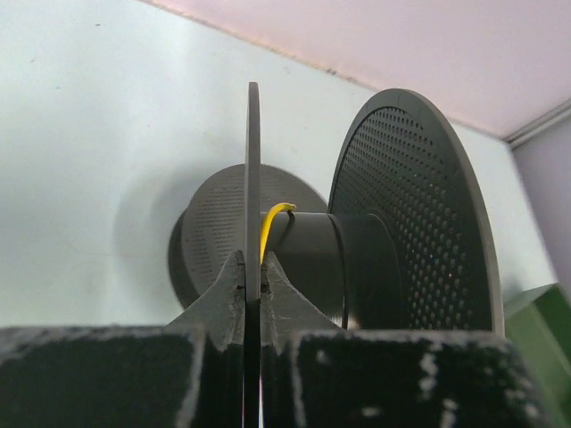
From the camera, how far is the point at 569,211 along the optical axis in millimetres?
836

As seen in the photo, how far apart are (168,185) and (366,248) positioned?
13.39 inches

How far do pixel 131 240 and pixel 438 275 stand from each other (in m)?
0.352

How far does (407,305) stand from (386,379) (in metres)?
0.119

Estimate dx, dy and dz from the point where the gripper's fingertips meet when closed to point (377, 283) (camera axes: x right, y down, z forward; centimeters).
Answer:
(4.8, 0.9, 0.7)

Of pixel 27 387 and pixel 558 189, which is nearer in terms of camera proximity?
pixel 27 387

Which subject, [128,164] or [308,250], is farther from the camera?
[128,164]

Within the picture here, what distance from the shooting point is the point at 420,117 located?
0.470 ft

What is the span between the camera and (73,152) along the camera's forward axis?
41.1 centimetres

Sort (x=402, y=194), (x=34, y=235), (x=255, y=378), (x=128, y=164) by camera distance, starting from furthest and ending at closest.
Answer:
1. (x=128, y=164)
2. (x=34, y=235)
3. (x=402, y=194)
4. (x=255, y=378)

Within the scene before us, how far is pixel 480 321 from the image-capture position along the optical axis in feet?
0.346

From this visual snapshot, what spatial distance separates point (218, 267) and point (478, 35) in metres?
0.622

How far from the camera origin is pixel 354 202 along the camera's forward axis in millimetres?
197

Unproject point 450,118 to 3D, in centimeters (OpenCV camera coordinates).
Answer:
(35.6, -20.9, 85.7)

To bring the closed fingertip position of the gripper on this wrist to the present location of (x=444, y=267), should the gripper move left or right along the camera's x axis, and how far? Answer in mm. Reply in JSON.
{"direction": "right", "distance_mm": 61}

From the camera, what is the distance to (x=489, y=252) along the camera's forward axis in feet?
0.345

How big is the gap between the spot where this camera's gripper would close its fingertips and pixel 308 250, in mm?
26

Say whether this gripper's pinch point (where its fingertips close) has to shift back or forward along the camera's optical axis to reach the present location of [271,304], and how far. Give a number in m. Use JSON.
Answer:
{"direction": "back", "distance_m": 0.056}

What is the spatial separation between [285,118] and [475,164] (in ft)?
1.463

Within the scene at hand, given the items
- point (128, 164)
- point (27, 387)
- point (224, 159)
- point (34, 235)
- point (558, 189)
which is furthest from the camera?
point (558, 189)

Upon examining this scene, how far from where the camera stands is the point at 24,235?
354mm

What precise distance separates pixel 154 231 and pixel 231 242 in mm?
98

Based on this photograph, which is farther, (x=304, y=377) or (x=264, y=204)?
(x=264, y=204)

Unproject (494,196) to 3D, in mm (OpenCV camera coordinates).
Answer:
(419, -35, 797)

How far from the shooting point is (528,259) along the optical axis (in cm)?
76.0

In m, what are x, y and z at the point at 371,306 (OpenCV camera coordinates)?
(0.034, 0.037, 0.155)

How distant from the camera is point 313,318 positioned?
0.278ft
